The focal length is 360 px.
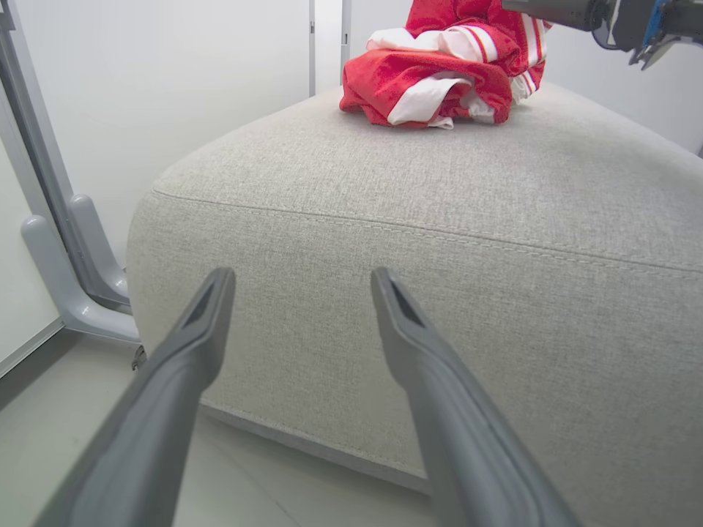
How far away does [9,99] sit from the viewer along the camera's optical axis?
0.388 metres

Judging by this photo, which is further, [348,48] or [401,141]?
[348,48]

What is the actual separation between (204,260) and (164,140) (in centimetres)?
52.2

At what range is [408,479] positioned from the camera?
33.3 cm

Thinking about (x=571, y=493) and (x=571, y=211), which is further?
(x=571, y=493)

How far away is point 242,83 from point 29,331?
2.396 feet

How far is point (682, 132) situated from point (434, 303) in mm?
1438

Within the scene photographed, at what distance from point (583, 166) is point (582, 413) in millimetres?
171

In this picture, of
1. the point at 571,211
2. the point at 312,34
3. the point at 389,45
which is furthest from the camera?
the point at 312,34

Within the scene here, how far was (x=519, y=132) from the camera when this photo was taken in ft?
1.080

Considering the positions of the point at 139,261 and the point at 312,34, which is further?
the point at 312,34

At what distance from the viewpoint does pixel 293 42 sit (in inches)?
44.14

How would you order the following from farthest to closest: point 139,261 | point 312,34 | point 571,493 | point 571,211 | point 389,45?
point 312,34 > point 389,45 > point 139,261 > point 571,493 > point 571,211

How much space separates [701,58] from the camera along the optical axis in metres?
1.041

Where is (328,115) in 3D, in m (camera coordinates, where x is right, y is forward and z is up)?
(-0.026, 0.402, 0.170)

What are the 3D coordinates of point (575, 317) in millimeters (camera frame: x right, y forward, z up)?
(130, 219, -31)

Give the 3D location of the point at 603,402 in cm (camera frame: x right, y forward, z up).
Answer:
(15.2, 22.8, -8.4)

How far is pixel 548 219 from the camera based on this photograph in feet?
0.767

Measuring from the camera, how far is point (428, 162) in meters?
0.282

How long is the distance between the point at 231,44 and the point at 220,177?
71.0cm

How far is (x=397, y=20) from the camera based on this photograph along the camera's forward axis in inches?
46.07

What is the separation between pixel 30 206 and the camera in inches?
17.14

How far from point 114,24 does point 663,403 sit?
2.542 feet
